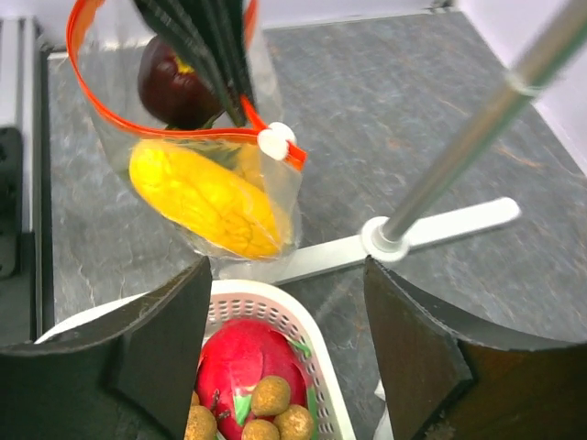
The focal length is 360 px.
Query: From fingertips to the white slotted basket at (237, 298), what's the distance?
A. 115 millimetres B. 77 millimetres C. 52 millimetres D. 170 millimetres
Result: D.
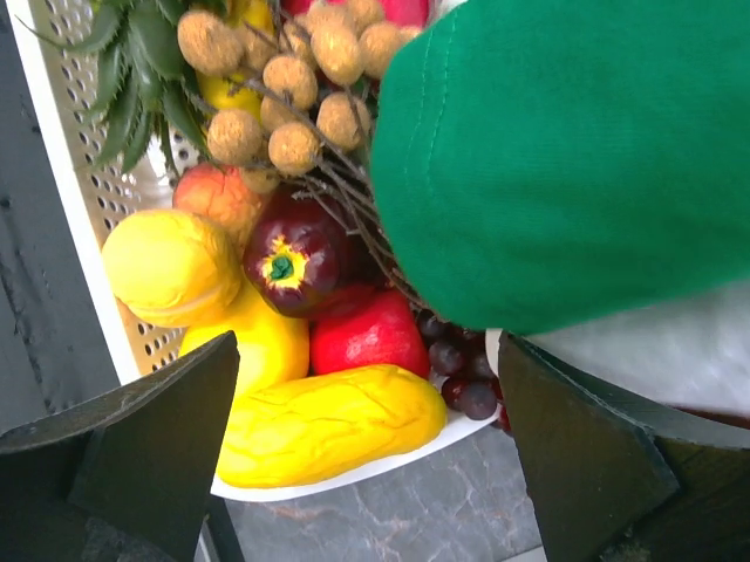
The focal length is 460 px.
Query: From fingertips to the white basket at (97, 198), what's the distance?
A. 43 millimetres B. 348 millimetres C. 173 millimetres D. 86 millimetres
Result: C.
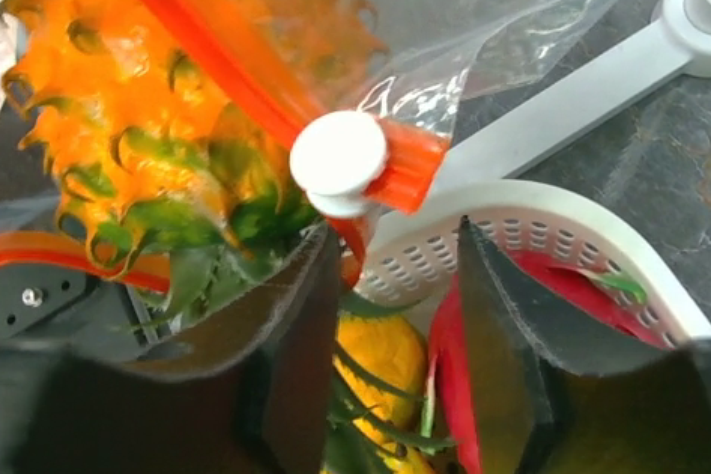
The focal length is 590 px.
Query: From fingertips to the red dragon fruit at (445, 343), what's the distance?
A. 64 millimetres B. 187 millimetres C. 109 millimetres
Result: C.
